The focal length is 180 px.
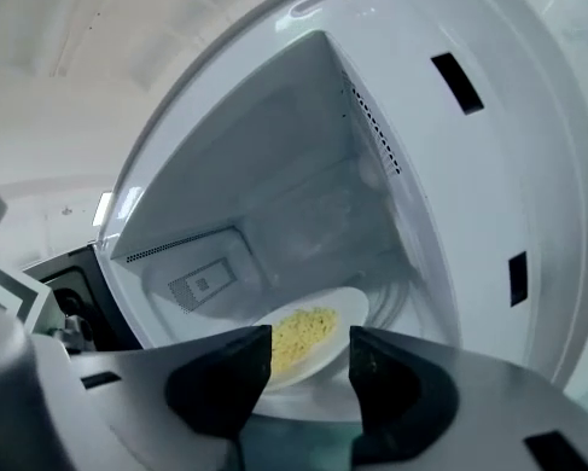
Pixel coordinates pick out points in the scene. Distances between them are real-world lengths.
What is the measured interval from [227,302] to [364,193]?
1.035 feet

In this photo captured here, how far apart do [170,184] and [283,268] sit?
12.40 inches

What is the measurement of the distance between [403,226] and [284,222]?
0.912ft

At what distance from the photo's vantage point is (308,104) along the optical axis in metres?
0.098

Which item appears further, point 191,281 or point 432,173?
point 191,281

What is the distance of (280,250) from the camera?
39.6cm

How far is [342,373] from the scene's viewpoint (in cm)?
11.4

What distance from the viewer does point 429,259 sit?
8.0cm

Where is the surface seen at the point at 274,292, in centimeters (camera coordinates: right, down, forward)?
(-4.2, 12.4, 38.4)

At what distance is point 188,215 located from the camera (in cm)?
20.2

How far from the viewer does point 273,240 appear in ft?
1.300

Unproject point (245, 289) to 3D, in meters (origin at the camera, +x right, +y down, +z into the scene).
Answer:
(-0.101, 0.111, 0.365)

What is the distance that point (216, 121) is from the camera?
0.080 metres

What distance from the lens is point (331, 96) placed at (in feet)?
0.311

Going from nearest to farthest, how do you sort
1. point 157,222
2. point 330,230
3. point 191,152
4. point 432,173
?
point 432,173, point 191,152, point 157,222, point 330,230

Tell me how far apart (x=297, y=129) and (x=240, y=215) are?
10.66 inches

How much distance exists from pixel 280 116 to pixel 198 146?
0.172 feet

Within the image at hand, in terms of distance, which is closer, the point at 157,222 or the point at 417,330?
the point at 417,330

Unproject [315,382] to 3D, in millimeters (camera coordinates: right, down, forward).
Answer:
(15, 112, 117)

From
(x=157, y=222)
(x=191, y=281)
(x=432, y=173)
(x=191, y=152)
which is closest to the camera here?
(x=432, y=173)

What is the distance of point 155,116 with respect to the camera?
8.3cm

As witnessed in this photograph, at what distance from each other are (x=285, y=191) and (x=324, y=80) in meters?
0.271

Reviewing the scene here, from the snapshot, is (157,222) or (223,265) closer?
(157,222)
